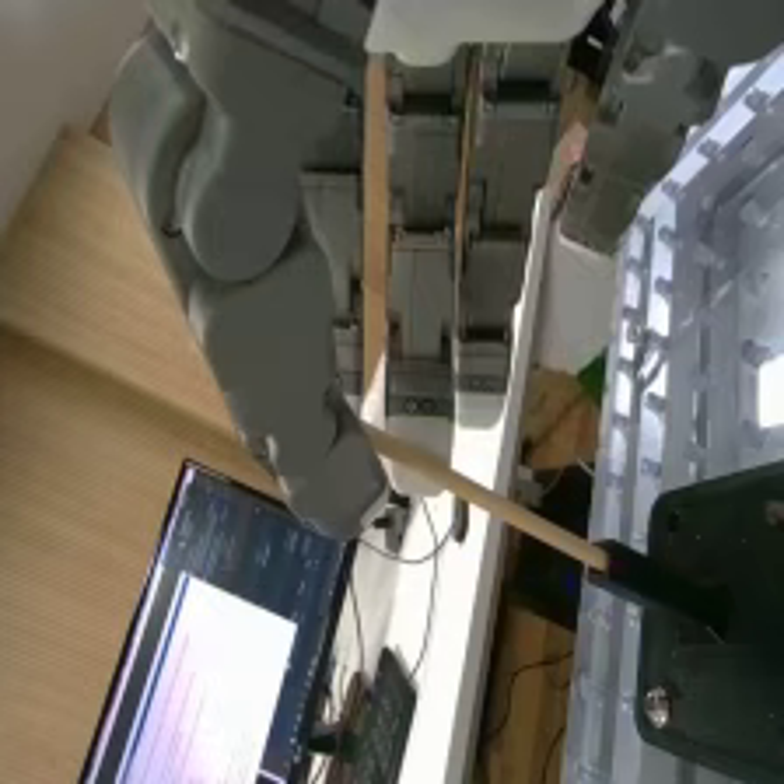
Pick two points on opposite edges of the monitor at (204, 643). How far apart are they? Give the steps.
True size ≈ 32.5 cm
Edge pixels: (134, 621), (324, 681)
Size in pixels = √((324 − 134)² + (681 − 621)²) = 199 px
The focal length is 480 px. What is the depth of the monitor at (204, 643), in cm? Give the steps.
Distance from the camera = focal length × true size / size in pixels = 480 × 32.5 / 199 = 78.4 cm
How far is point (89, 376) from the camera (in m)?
2.408
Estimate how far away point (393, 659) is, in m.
0.674
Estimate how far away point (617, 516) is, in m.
0.233
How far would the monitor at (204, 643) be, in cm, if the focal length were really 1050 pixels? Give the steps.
Distance from the camera = focal length × true size / size in pixels = 1050 × 32.5 / 199 = 171.5 cm
